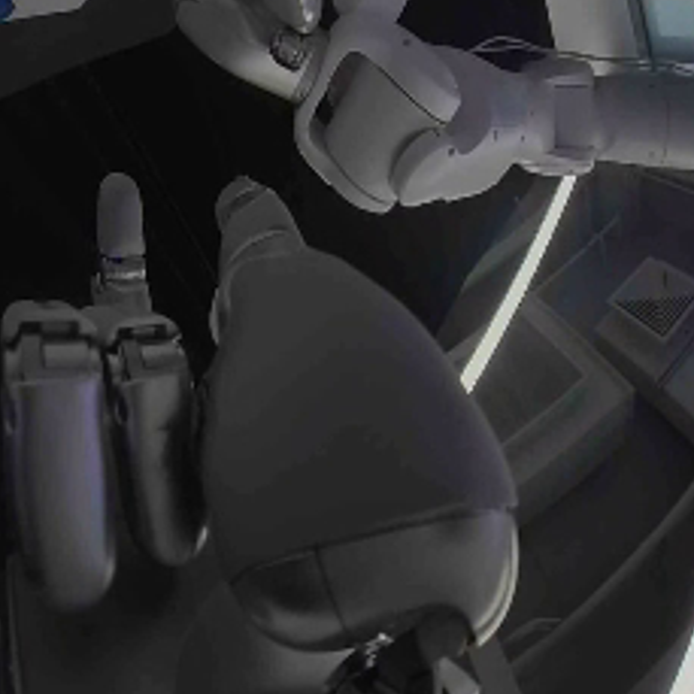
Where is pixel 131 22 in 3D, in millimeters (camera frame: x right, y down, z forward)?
(-295, -382, 454)

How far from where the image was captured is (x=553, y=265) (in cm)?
258.3

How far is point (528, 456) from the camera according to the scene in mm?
2236

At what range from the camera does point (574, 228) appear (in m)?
2.595

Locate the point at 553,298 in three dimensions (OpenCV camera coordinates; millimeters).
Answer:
(1321, -201, 2517)

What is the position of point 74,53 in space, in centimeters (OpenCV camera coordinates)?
(-33.1, -29.9, 37.4)

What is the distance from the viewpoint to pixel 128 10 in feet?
1.314

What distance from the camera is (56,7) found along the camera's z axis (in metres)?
0.236

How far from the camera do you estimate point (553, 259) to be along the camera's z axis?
259.7 centimetres

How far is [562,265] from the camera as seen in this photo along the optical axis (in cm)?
256.0

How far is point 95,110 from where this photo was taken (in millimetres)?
613

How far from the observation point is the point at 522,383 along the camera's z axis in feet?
7.945
